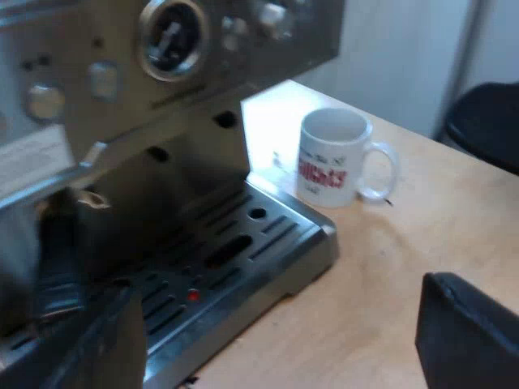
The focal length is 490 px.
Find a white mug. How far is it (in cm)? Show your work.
Location: (332, 158)
Opposite edges: (299, 158), (397, 158)
Size in pixels = 397 - 299 = 98 px
True size ≈ 11.1 cm
Distance = focal length · true size / size in pixels = 490 · 11.1 / 98 = 55.5 cm
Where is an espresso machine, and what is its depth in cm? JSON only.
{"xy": [162, 49], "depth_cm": 25.8}
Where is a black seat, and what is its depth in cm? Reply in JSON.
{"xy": [486, 121], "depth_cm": 110.9}
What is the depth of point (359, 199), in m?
0.598
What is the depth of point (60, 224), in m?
0.268
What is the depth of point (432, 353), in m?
0.113
